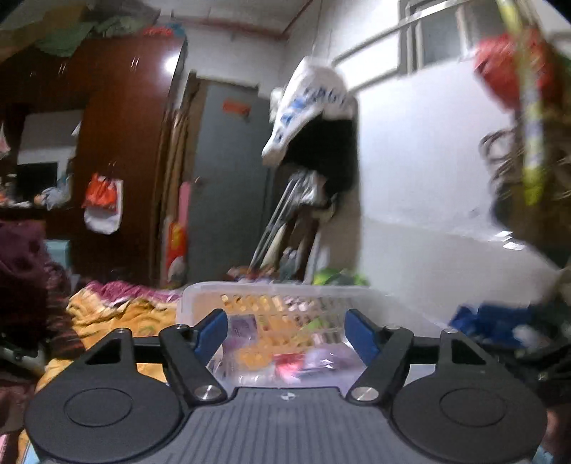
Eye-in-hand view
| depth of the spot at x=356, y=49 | 101.0 cm |
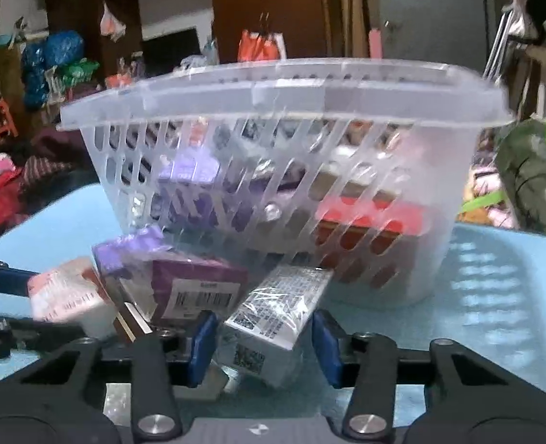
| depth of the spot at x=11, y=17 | 253.8 cm |
